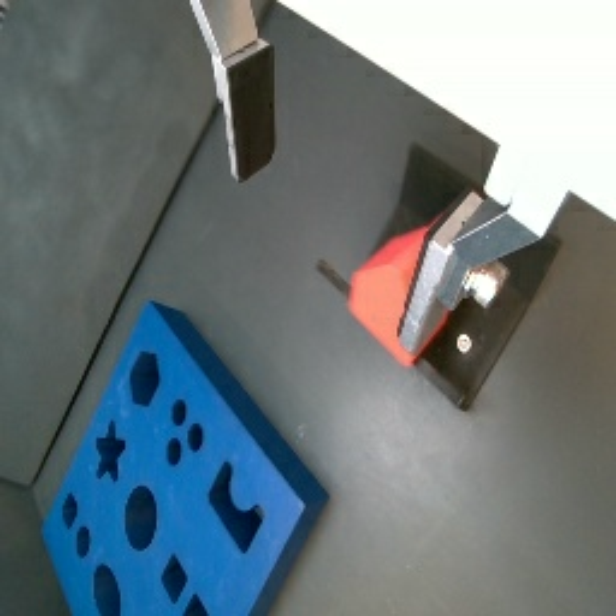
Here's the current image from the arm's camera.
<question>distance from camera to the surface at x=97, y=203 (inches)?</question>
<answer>17.5in</answer>
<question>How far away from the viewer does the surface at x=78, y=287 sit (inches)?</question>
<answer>18.1in</answer>
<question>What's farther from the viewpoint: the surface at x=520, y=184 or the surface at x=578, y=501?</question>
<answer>the surface at x=578, y=501</answer>
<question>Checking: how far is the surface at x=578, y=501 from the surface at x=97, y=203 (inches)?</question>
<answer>19.9in</answer>
